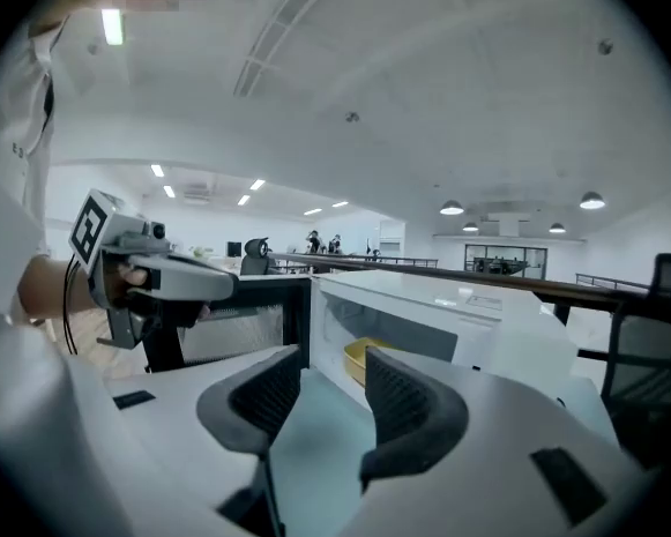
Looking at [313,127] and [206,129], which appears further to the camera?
[313,127]

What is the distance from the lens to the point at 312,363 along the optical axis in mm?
409

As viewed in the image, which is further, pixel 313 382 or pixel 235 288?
pixel 313 382

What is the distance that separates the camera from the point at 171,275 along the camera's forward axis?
0.107m

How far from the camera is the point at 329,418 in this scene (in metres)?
0.268

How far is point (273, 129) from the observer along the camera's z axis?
205.4 centimetres

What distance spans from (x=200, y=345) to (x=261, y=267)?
0.935 m

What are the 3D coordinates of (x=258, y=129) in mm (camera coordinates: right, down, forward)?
(-1113, -1983, 1957)

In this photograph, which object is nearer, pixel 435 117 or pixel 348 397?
pixel 348 397

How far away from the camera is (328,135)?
244.0 cm

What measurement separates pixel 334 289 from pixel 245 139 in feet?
9.077

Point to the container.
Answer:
(356,358)

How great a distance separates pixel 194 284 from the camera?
0.119 meters

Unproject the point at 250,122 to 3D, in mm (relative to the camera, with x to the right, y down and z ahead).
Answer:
(-1208, -2045, 1852)

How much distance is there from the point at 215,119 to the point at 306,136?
1.380m

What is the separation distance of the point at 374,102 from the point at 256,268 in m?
2.736

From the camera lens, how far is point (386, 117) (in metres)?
2.111

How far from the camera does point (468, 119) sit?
184.2cm
